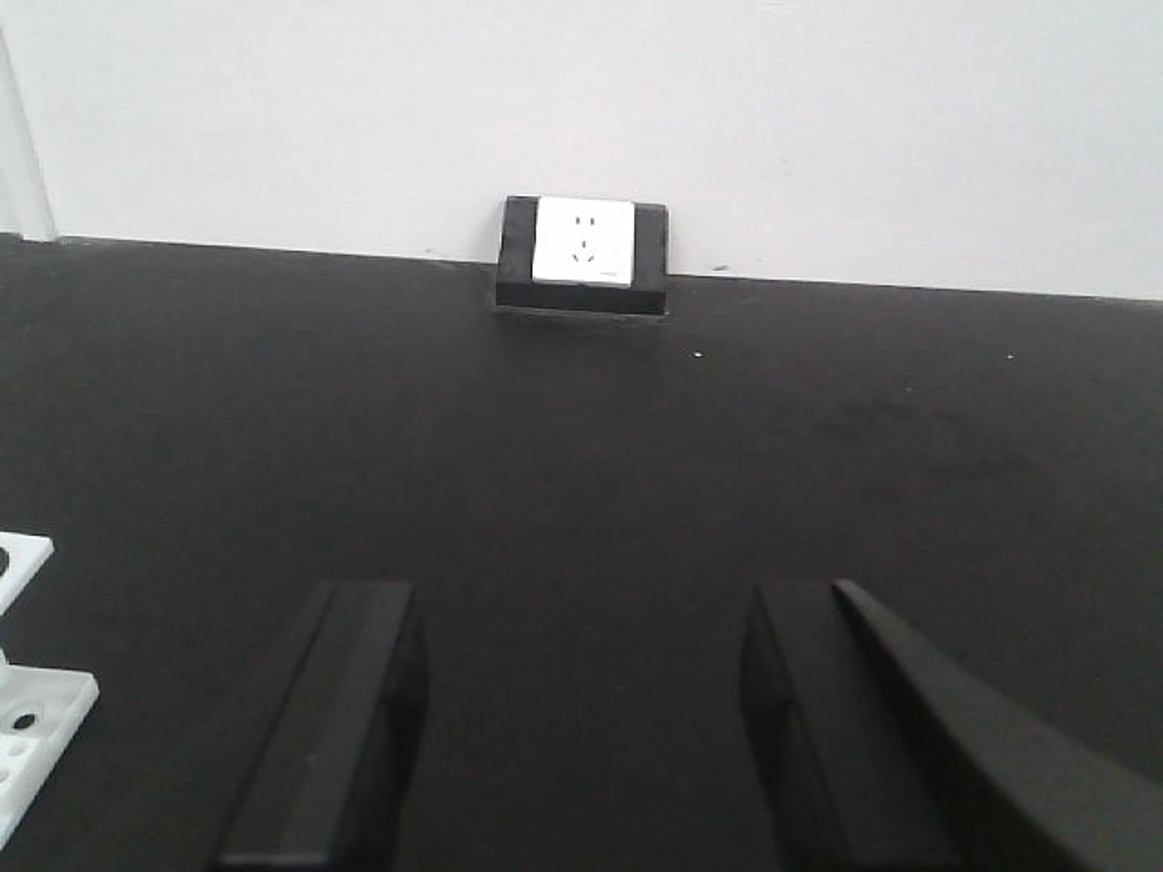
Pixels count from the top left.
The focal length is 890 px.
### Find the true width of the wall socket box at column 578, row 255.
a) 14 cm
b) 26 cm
a

